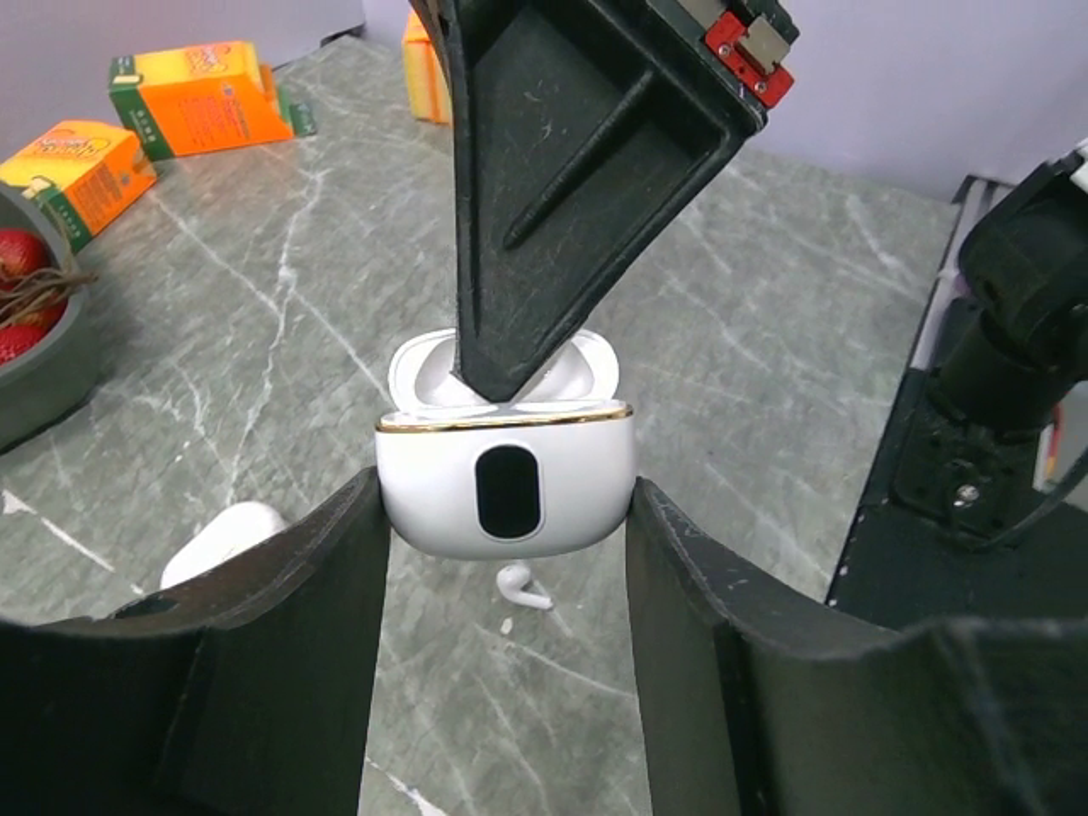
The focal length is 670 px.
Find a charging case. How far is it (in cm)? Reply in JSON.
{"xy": [527, 476], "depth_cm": 12.9}
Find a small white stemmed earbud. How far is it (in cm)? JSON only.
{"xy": [515, 577], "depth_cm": 34.2}
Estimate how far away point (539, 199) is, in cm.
14.4
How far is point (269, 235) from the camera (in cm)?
54.3
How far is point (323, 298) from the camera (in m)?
0.49
